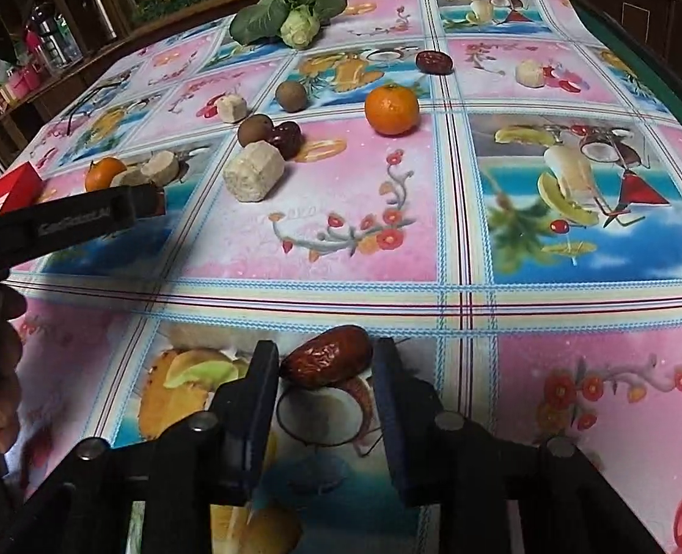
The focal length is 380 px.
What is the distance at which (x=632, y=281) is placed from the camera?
0.396ft

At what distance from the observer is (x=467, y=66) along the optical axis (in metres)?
0.250

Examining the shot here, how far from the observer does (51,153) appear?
1.203 ft

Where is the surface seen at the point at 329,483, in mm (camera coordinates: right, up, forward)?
(-3, -65, 106)

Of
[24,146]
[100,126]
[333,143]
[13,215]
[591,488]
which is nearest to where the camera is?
[591,488]

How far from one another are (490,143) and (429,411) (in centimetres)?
16.1

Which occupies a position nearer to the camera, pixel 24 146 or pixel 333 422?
pixel 333 422

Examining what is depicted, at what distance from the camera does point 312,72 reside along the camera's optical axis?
0.951ft

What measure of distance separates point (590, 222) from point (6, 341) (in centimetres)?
26.2

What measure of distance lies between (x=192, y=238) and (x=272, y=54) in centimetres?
27.5

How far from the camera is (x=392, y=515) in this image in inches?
3.78

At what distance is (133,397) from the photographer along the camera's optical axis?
0.449 feet

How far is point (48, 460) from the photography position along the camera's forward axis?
4.74 inches

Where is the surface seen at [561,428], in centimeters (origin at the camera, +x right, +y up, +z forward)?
(7.1, -4.9, 9.9)

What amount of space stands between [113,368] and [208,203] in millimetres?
107

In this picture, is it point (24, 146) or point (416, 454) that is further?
point (24, 146)

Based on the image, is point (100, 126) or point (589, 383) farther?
point (100, 126)

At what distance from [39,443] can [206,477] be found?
14.4cm

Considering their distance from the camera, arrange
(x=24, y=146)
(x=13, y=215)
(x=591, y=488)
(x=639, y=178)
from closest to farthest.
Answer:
(x=591, y=488), (x=13, y=215), (x=639, y=178), (x=24, y=146)

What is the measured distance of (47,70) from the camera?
117.3 cm

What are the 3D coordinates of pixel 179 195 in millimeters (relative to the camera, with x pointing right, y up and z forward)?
(-101, 51, 217)

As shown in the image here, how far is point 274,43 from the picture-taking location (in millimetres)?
377

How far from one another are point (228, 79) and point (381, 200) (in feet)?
0.845
